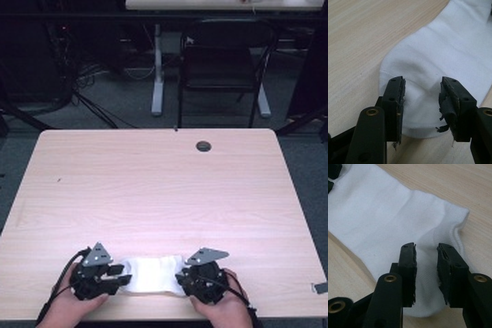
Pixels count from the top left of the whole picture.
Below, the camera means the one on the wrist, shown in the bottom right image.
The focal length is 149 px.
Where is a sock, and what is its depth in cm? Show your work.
Location: (381, 222)
Opposite edges: (364, 263), (436, 196)
Span in pixels = sqrt((436 - 364)^2 + (263 - 196)^2) = 98 px
Actual span: about 7.5 cm
Distance = focal length * actual span / span in pixels = 149 * 7.5 / 98 = 11.4 cm
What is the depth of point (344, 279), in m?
0.125
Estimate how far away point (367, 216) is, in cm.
13.3
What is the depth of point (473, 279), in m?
0.067
